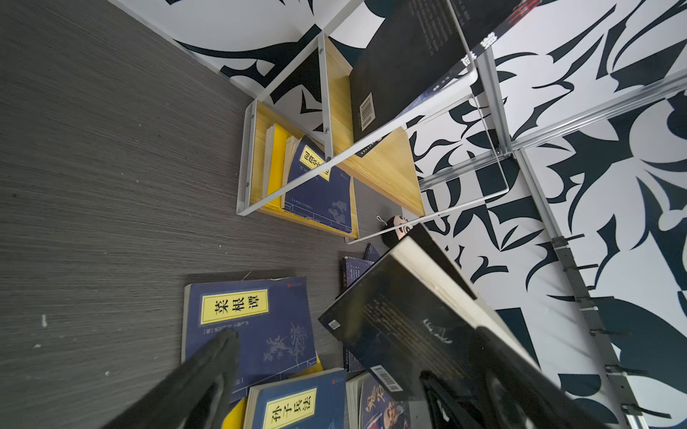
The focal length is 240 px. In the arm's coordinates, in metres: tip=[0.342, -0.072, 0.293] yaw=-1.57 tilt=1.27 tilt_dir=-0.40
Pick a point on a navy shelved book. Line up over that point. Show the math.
Navy shelved book: at (263, 309)
Going straight down, the gripper lands at: (126, 371)
Error right in the image: about 0.126 m
Error up in the image: about 0.074 m
Image right, in the arm's axes = (cos(yaw), sin(yaw)) = (cos(-1.57), sin(-1.57)) = (0.001, -1.000)
Image up, in the arm's axes = (-sin(yaw), cos(yaw)) = (1.000, 0.001)
Move = error right * image right + error up * image up = 0.126 * (0.001, -1.000) + 0.074 * (1.000, 0.001) = (0.074, -0.126) m
New position = tip + move = (0.342, -0.072) + (0.074, -0.126) = (0.416, -0.198) m
Distance to move = sqrt(0.074^2 + (-0.126)^2) = 0.146 m
Lined up before moving (within 0.02 m)? 0.146 >= 0.02, so no
